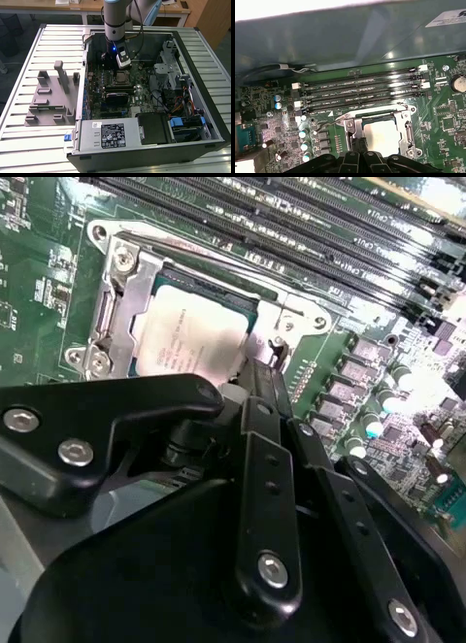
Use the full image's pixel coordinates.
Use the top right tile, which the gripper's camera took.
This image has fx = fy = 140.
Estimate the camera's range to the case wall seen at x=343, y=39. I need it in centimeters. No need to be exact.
about 9 centimeters
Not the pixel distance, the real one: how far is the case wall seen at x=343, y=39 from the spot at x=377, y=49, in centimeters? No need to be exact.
about 4 centimeters
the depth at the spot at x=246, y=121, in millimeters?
about 155 millimeters
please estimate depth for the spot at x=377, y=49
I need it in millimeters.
about 116 millimeters
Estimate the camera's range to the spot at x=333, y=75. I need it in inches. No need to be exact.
about 7 inches
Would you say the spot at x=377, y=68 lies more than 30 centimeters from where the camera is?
nope
